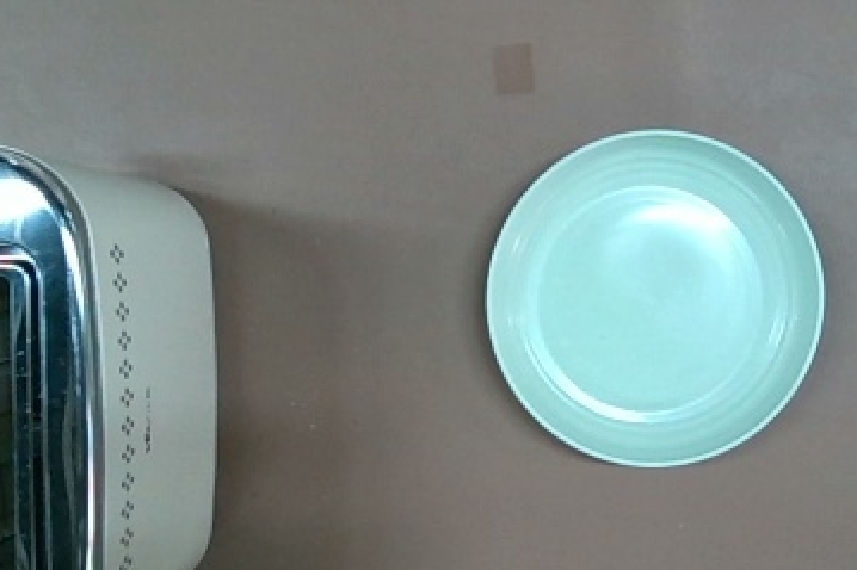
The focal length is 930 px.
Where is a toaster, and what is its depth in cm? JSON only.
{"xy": [37, 289], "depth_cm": 38.8}
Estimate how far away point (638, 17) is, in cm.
55.9
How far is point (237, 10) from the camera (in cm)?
55.9
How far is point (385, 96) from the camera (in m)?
0.562
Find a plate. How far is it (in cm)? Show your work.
Pixel: (657, 280)
Endpoints: (488, 299), (822, 299)
Size in the image = 822 - 488 = 334 px
True size ≈ 19.9 cm
Distance from the camera = focal length × true size / size in the image = 930 × 19.9 / 334 = 55.4 cm
